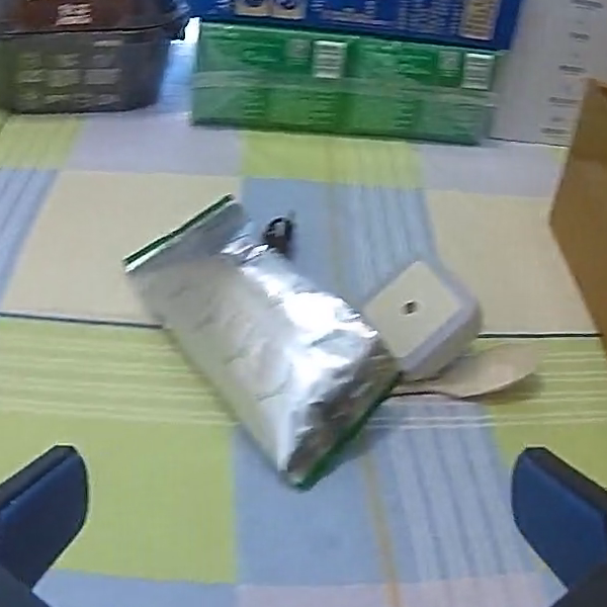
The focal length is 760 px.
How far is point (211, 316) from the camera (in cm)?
40.4
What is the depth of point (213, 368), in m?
0.394
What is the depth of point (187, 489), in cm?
34.8
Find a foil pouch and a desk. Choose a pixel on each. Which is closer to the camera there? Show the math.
Foil pouch: pixel (262, 342), depth ≈ 37.9 cm
Desk: pixel (74, 175), depth ≈ 55.3 cm
Depths: 37.9 < 55.3
Answer: foil pouch
